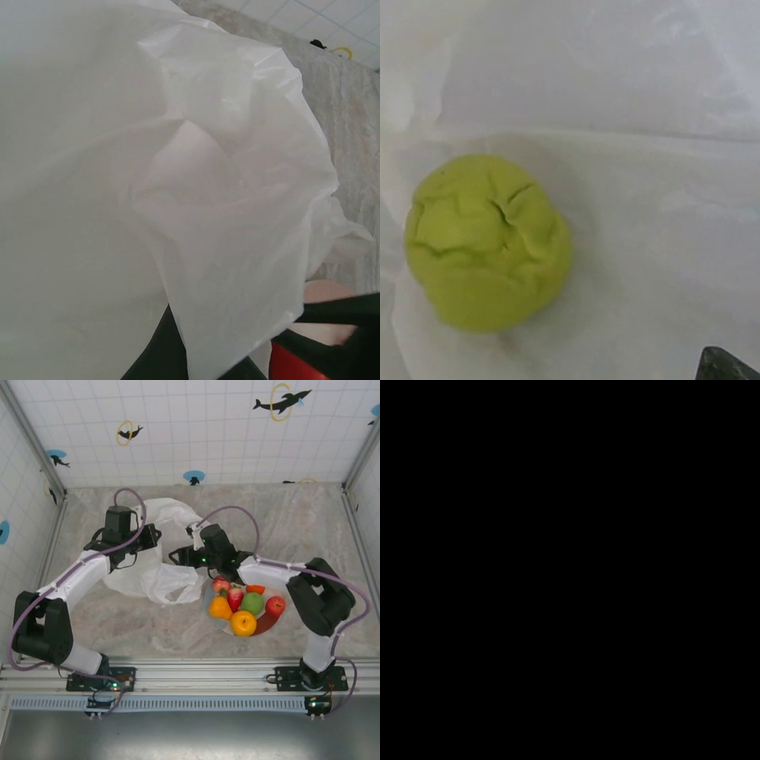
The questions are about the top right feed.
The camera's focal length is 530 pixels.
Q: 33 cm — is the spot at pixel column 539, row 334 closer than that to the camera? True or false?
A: True
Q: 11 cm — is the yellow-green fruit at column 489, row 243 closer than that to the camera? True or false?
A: False
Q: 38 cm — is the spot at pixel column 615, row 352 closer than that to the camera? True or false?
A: True
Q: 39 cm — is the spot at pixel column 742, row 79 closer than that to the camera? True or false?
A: True
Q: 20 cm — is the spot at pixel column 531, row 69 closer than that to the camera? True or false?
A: False
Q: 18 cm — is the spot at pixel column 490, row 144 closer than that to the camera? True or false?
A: False
